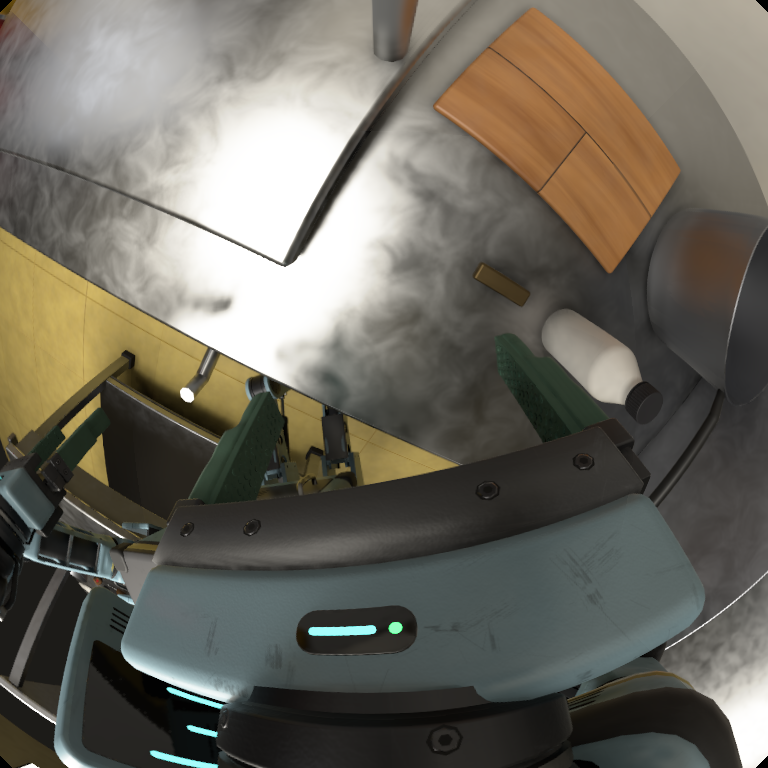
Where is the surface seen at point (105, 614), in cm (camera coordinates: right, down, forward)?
(-28.1, 23.2, 17.5)

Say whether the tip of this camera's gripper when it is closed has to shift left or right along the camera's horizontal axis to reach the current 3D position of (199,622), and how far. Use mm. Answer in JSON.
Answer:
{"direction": "left", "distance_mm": 34}

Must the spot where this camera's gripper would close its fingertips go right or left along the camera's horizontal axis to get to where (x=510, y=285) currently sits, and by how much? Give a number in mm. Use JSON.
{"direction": "right", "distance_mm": 157}

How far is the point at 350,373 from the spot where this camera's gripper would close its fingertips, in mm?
289

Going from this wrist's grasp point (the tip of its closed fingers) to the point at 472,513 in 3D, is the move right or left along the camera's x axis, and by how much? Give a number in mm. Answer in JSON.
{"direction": "right", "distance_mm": 17}

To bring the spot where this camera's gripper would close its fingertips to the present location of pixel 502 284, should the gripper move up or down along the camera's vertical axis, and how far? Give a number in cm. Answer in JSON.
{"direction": "up", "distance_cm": 12.1}

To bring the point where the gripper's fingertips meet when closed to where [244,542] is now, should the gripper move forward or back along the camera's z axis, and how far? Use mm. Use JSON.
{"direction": "back", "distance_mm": 94}

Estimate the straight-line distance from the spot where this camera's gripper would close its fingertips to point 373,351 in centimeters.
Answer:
27.3

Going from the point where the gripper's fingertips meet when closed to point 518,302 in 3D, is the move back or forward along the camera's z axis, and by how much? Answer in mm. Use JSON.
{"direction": "forward", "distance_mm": 222}

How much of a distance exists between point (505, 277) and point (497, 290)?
1.9 cm

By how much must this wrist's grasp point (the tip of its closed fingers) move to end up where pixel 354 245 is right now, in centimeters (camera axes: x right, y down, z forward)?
(-3.4, -16.1, 20.0)

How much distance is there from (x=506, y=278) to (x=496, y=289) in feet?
0.06

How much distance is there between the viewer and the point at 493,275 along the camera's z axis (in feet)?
1.18

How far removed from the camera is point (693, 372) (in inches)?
17.44

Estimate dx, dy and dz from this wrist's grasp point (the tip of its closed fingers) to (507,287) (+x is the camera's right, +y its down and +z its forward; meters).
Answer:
(0.153, -0.118, 0.213)

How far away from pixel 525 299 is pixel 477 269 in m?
0.07

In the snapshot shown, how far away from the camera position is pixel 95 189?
0.902 ft

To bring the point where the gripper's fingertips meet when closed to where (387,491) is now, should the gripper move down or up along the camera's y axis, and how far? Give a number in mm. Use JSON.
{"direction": "down", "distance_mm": 23}

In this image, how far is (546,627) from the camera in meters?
0.03

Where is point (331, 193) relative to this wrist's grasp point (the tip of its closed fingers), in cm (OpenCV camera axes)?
(-5.6, -20.3, 14.9)
